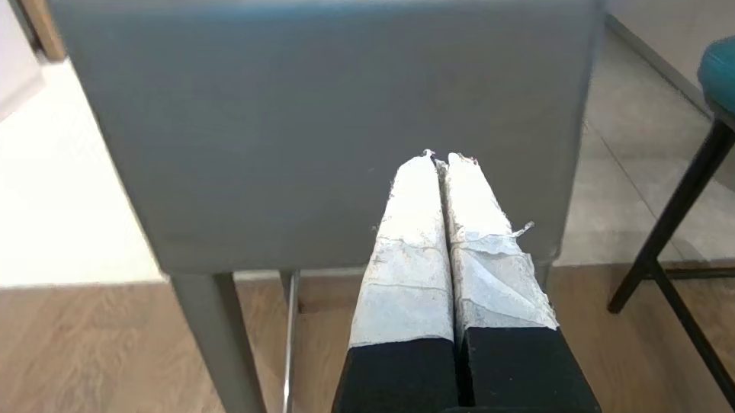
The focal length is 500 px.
[request] Give me the direct distance from the spot at (216, 195) to the spot at (651, 32). Use mm.
[reply] Approximately 2089 millimetres.
[request] Measure how far the spot at (190, 366) and the spot at (397, 26) are from each other. Use mm.
[reply] Approximately 930 millimetres.
[request] From where this photo was taken, how far away is the spot at (397, 26) (mm)?
[reply] Approximately 328 millimetres.
[request] Tell me the distance from the viewpoint to the spot at (217, 191). Use mm.
[reply] Approximately 416 millimetres.
[request] How far away from the viewer does the spot at (216, 195) sit (mm)?
[reply] Approximately 418 millimetres.
[request] From where this photo was taken, how far away is the spot at (190, 366) (mm)?
[reply] Approximately 1043 millimetres.
[request] distance camera the spot at (674, 139)
Use mm.
[reply] Approximately 1568 millimetres.
[request] Estimate the distance from the camera to the spot at (651, 32). Use mm.
[reply] Approximately 1916 millimetres.
